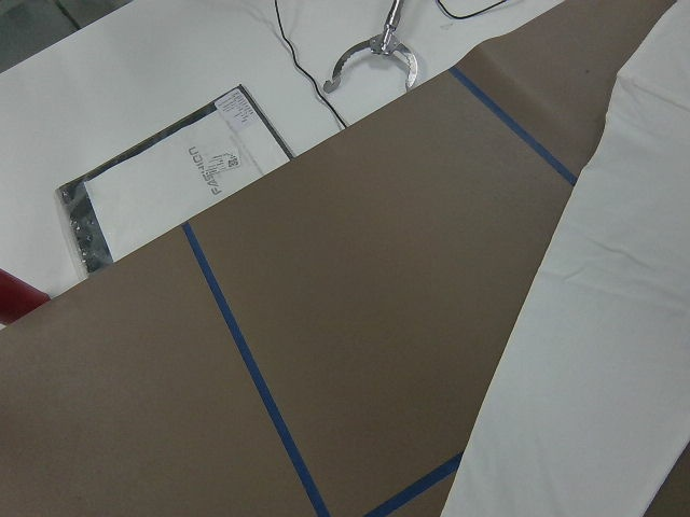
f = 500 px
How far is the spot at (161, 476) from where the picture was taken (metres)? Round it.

0.49 m.

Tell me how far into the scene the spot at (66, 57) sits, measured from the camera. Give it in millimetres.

1006 mm.

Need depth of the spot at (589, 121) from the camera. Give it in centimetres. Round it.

58 cm.

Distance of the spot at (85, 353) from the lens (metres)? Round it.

0.57 m.

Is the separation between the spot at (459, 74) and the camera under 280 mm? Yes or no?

No.

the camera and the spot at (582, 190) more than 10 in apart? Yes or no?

Yes.

